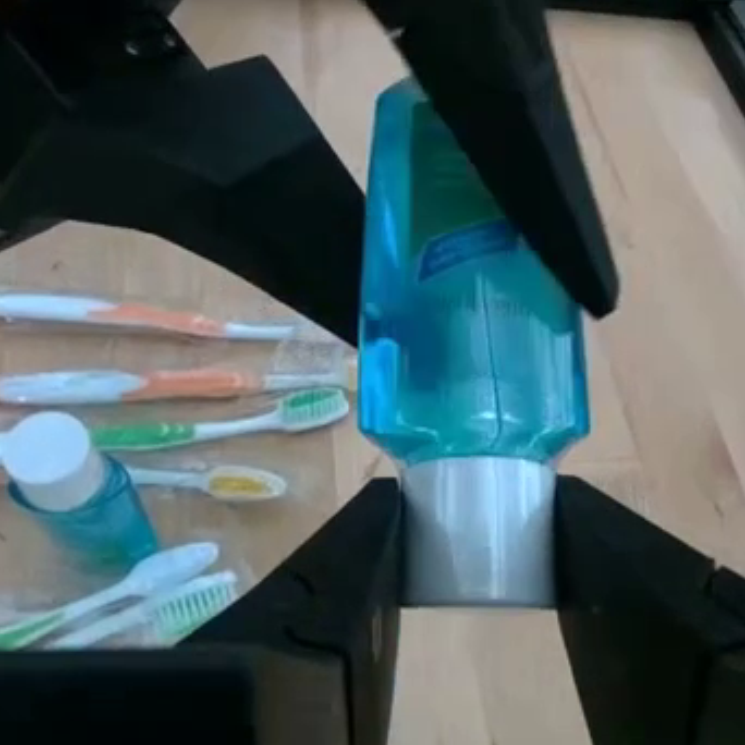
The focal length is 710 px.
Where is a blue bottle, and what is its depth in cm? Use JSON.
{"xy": [471, 380], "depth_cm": 9.9}
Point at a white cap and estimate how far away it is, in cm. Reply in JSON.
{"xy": [55, 465], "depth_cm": 19.0}
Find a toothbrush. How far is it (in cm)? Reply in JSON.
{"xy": [20, 306], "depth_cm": 30.5}
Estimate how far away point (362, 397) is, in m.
0.10
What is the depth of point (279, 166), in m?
0.12
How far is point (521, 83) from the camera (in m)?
0.09
